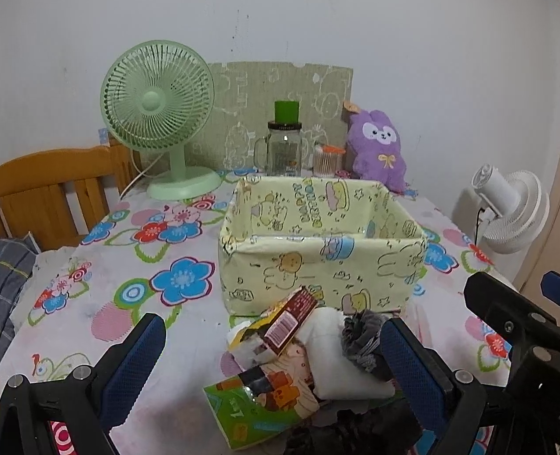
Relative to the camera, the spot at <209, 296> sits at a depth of 29 cm.
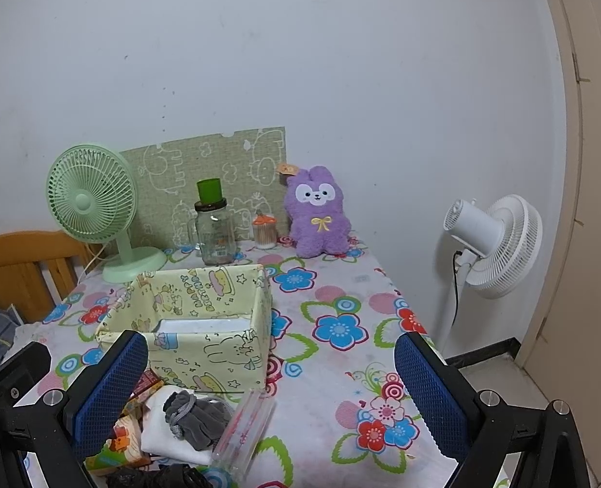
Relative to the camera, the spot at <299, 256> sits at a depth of 66 cm.
